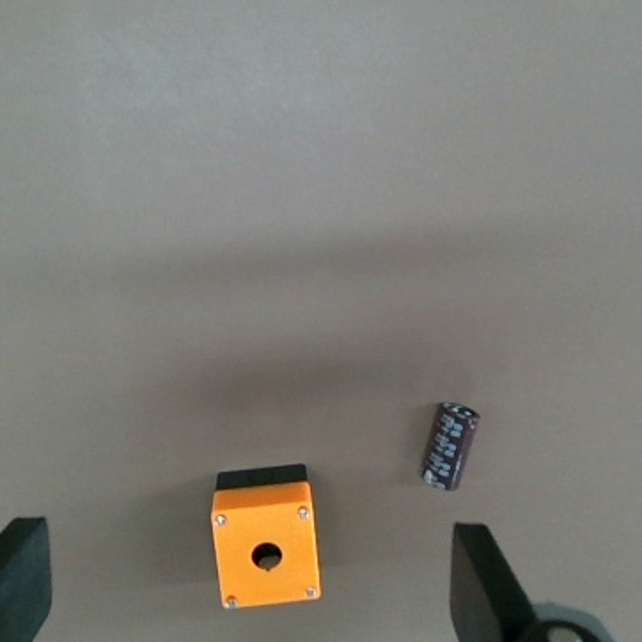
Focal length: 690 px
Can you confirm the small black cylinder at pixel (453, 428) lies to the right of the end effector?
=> Yes
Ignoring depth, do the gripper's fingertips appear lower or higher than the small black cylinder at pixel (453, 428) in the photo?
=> The gripper's fingertips are lower in the photo.
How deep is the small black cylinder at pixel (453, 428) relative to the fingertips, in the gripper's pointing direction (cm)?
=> 35.1 centimetres more.
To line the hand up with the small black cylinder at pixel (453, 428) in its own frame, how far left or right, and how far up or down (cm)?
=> Shift 12.9 centimetres right and 8.7 centimetres down.
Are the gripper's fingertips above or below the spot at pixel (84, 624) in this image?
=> In the image, the gripper's fingertips are above the spot at pixel (84, 624).
